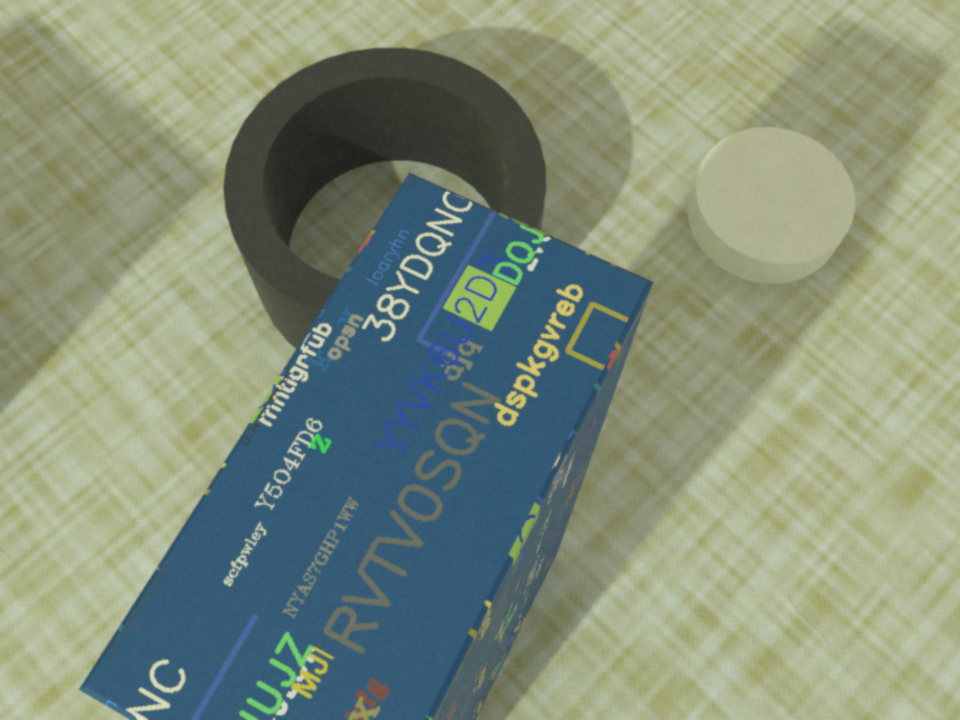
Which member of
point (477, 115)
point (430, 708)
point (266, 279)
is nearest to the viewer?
point (430, 708)

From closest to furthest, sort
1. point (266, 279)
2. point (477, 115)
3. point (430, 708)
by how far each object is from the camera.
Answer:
1. point (430, 708)
2. point (266, 279)
3. point (477, 115)

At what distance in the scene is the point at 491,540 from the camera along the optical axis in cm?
13.5

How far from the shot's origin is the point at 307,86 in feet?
1.089

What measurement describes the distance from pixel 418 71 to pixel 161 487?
0.519 ft

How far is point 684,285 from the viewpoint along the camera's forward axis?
35.9cm

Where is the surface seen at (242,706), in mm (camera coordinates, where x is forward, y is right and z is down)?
(127, -29, 43)

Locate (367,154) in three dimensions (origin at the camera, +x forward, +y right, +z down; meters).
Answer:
(0.371, -0.041, -0.074)

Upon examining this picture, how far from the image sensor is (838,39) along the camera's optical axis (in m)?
0.401

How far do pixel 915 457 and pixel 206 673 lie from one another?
27.2 centimetres

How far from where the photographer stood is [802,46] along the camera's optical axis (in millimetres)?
399

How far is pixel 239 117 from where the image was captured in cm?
38.5

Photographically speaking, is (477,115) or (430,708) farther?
(477,115)

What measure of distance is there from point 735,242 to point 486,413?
228 mm

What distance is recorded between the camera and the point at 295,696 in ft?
0.417

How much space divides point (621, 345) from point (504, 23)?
28.7cm

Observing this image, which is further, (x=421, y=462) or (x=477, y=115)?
(x=477, y=115)

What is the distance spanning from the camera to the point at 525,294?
14.9cm

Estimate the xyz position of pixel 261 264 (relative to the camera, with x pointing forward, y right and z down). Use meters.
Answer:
(0.307, -0.065, -0.029)

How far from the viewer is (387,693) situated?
127mm

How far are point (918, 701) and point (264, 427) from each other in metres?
0.248

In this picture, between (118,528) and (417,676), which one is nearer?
(417,676)

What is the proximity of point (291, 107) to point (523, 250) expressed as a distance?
0.200 m
